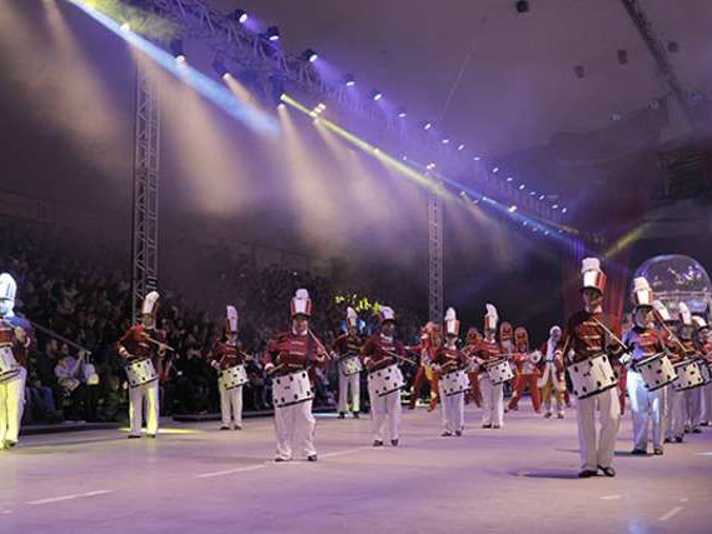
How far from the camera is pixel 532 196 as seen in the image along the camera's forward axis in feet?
115

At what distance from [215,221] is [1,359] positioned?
15.4 meters

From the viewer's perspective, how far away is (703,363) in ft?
57.7

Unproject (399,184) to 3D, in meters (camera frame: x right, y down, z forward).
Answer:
(1.64, -3.10, 34.77)

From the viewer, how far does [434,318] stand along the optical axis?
27087 mm

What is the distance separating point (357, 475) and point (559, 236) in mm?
30750

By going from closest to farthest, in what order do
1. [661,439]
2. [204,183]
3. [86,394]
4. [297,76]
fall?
[661,439] → [86,394] → [297,76] → [204,183]

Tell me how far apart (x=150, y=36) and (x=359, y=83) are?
8.41 metres

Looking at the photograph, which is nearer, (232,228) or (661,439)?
(661,439)

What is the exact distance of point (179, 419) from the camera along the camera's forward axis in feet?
63.1

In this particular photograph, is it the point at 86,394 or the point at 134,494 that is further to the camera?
the point at 86,394

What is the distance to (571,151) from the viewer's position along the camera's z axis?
1452 inches

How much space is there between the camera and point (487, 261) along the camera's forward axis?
39935 millimetres

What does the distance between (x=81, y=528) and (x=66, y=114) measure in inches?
709

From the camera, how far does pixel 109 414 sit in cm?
1764

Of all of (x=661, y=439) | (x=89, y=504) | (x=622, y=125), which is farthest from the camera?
(x=622, y=125)

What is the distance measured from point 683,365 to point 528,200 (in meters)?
20.7

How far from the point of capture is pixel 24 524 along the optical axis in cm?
646

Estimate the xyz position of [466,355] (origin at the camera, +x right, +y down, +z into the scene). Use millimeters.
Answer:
(2210, 1784, 18602)

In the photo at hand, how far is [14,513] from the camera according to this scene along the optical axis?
6.99 meters

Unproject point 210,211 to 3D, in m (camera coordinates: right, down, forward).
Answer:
(-4.36, -1.65, 27.74)

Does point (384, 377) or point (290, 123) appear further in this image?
point (290, 123)

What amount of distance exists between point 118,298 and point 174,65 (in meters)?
5.90
